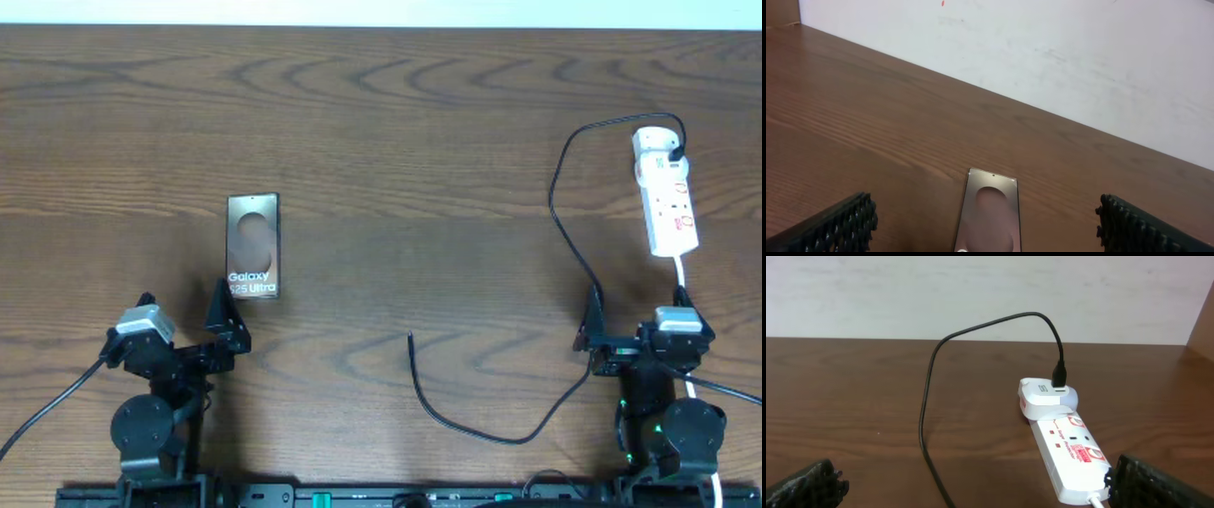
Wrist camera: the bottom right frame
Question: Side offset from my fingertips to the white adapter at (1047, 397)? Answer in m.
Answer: Right 0.095 metres.

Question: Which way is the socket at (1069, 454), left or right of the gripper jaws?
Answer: Right.

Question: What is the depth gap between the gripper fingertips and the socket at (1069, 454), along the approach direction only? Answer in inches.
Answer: 6.7 inches.

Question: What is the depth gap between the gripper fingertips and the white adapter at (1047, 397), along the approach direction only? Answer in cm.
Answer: 23.0 centimetres.

